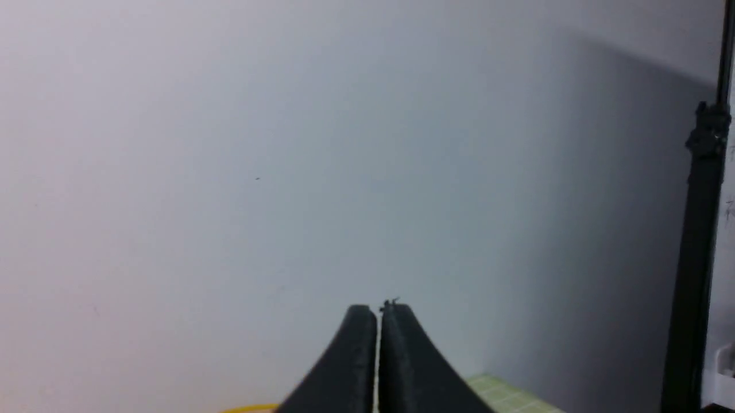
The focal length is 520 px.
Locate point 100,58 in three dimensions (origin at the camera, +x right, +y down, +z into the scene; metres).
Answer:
(-0.280, -0.161, 0.543)

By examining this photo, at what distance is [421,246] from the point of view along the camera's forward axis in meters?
0.726

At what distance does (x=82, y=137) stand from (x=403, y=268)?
1.369ft

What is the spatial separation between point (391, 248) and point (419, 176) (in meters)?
0.106

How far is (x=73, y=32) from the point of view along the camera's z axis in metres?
0.531

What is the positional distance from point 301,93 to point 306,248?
192mm

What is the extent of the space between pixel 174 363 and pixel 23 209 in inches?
9.19

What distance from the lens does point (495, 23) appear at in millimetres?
731

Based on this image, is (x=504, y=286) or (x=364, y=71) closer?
(x=364, y=71)

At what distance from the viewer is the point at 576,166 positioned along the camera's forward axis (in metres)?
0.824

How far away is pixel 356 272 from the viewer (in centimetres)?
69.1

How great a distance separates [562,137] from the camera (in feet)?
2.641

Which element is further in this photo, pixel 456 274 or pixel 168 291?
pixel 456 274

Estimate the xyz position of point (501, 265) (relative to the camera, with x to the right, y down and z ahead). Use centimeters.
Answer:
(19.9, 8.0, 78.7)

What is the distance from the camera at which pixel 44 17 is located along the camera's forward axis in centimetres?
52.0

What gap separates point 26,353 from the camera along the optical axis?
1.805 ft

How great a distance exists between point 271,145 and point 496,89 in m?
0.338

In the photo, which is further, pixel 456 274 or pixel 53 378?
pixel 456 274

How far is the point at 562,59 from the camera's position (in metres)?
0.786

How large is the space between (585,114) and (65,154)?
0.718m

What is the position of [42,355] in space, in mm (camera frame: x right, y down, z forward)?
(-350, 153, 557)
